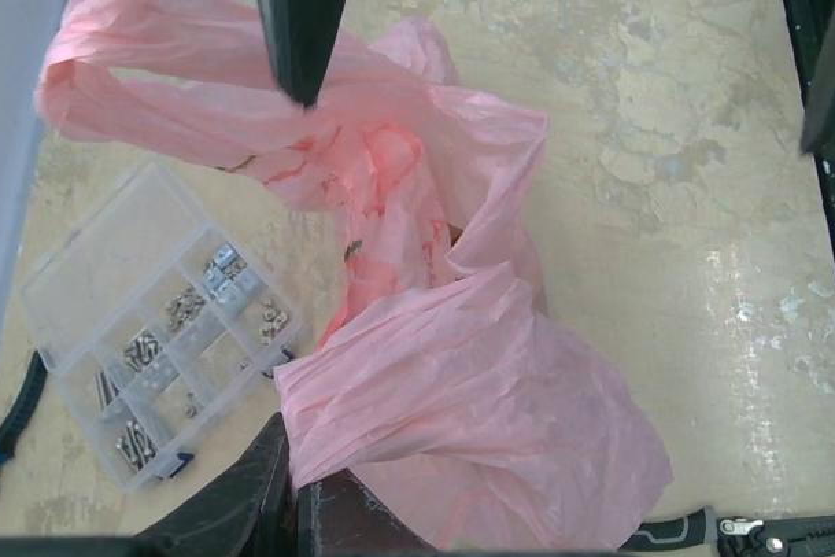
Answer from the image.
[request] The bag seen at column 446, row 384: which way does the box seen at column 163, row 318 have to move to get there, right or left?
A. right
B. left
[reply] A. right
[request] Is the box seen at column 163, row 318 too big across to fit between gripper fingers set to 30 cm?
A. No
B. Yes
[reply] A. No
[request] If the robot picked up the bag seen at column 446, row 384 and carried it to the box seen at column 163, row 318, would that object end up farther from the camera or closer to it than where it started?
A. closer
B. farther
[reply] B. farther
